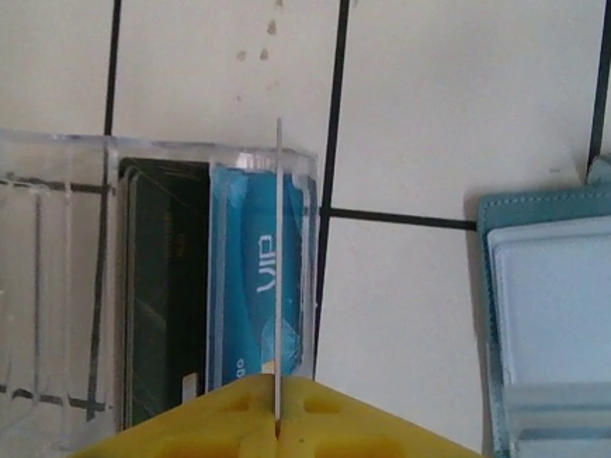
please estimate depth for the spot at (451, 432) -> 9.2 inches or so.
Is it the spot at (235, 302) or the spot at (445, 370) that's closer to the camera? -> Pretty sure it's the spot at (235, 302).
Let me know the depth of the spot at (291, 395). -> Roughly 3.3 inches.
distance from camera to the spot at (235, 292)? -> Maybe 7.6 inches.
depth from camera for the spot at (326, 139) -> About 9.0 inches.
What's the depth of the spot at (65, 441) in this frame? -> Maybe 10.0 inches.
